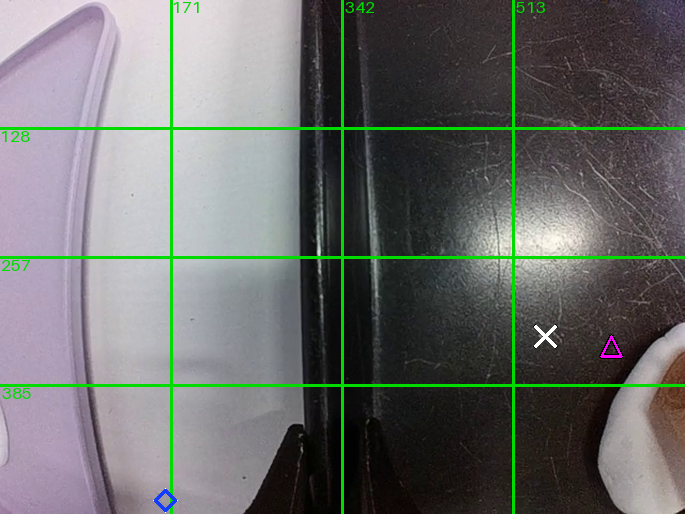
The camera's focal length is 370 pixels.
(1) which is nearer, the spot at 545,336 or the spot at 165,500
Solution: spot at 545,336
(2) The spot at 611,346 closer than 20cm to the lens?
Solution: Yes.
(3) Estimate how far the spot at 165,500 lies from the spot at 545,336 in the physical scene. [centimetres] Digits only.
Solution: 15.2
